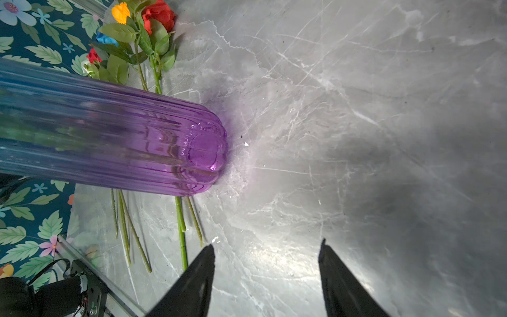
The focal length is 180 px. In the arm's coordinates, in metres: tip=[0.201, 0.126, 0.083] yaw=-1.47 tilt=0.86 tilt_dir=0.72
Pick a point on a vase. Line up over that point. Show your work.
Vase: at (85, 130)
Spot straight below the gripper: (310, 229)
Gap right in the image ~ -0.131 m
Gap up in the image ~ 0.076 m
Image right, in the arm's axes = (cos(yaw), sin(yaw)) = (cos(-1.47), sin(-1.47)) = (0.101, -0.995)
Image up, in the arm's axes = (-sin(yaw), cos(yaw)) = (0.995, 0.101)
Move = gap right * image right + gap up * image up = -0.131 * (0.101, -0.995) + 0.076 * (0.995, 0.101) = (0.062, 0.138) m
Goal = tip + move = (0.201, 0.126) + (0.062, 0.138) = (0.263, 0.264) m
Distance to move = sqrt(0.062**2 + 0.138**2) = 0.151 m
Lined up before moving (within 0.02 m)? 0.151 >= 0.02, so no
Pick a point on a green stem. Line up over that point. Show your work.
Green stem: at (189, 201)
Spot straight below the gripper: (310, 229)
Gap right in the image ~ -0.169 m
Gap up in the image ~ 0.018 m
Image right, in the arm's axes = (cos(yaw), sin(yaw)) = (cos(-1.47), sin(-1.47)) = (0.101, -0.995)
Image up, in the arm's axes = (-sin(yaw), cos(yaw)) = (0.995, 0.101)
Move = gap right * image right + gap up * image up = -0.169 * (0.101, -0.995) + 0.018 * (0.995, 0.101) = (0.001, 0.170) m
Goal = tip + move = (0.201, 0.126) + (0.001, 0.170) = (0.202, 0.296) m
Distance to move = sqrt(0.001**2 + 0.170**2) = 0.170 m
Lined up before moving (within 0.02 m)? 0.170 >= 0.02, so no
